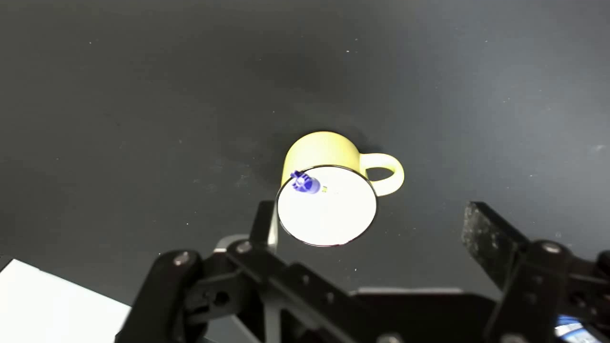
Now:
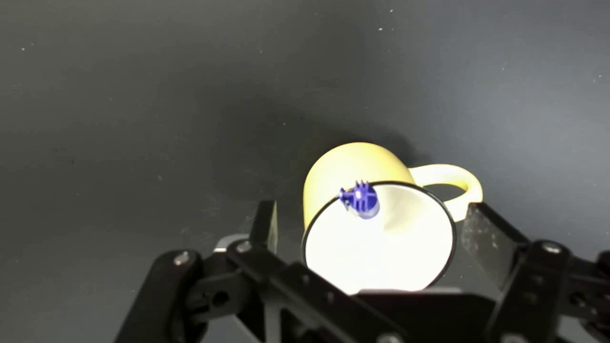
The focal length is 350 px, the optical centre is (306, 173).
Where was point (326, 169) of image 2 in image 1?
[300, 150]
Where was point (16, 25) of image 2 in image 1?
[88, 25]
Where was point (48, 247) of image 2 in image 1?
[95, 182]
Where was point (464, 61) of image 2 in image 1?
[408, 80]
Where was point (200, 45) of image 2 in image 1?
[218, 51]
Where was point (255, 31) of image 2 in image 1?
[258, 45]
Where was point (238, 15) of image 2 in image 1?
[247, 33]
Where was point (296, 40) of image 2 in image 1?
[287, 54]
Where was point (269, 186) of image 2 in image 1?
[259, 155]
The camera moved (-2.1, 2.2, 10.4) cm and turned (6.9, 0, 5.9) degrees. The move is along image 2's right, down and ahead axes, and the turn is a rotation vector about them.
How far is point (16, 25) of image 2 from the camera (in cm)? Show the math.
Match in image 1: (88, 25)
Lens distortion: small
Without the rotation = (88, 25) rotated by (-6.9, 0, -5.9) degrees = (85, 94)
Parallax in x = 85 - 16 = 69 px
Pixels from centre = 85 - 306 = -221 px
Depth = (focal length × move right - pixels from centre × move ahead) / parallax = (350 × (-2.1) - (-221) × 10.4) / 69 = (-735 - (-2298.4)) / 69 = 1563.4 / 69 = 22.7 cm
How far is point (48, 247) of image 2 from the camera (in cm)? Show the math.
Match in image 1: (95, 182)
Lens distortion: small
Without the rotation = (95, 182) rotated by (-6.9, 0, -5.9) degrees = (96, 247)
Parallax in x = 96 - 48 = 48 px
Pixels from centre = 96 - 306 = -210 px
Depth = (focal length × move right - pixels from centre × move ahead) / parallax = (350 × (-2.1) - (-210) × 10.4) / 48 = (-735 - (-2184)) / 48 = 1449 / 48 = 30.2 cm
